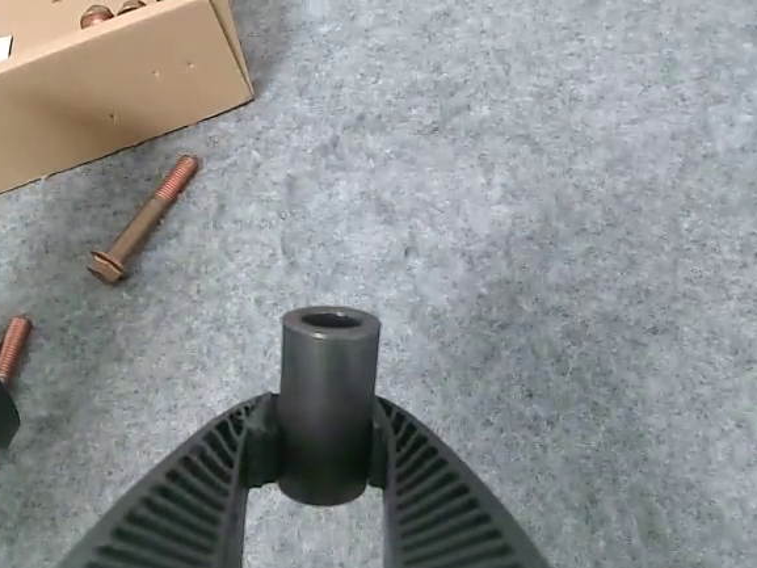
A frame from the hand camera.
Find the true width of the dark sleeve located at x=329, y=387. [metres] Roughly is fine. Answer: Close to 0.02 m.
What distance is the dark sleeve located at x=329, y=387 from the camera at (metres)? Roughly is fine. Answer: Somewhere near 0.11 m.
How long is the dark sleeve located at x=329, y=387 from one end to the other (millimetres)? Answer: Probably 41 mm.
